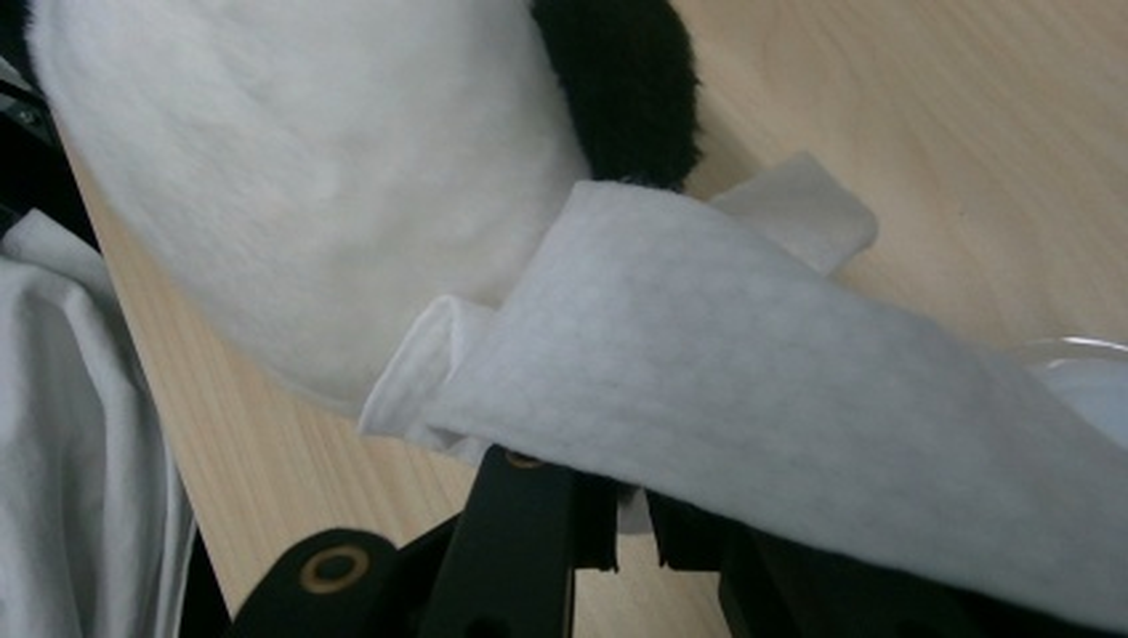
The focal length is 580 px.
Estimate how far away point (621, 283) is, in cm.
7.9
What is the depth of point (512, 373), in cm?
8.3
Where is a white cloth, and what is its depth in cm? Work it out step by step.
Position in the image: (674, 365)
Endpoints: (745, 522), (812, 273)
Apparent size = √((812 − 745)² + (522 − 273)²) = 258 px
True size ≈ 3.2 cm
Distance from the camera = focal length × true size / apparent size = 580 × 3.2 / 258 = 7.2 cm
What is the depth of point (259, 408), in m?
0.197
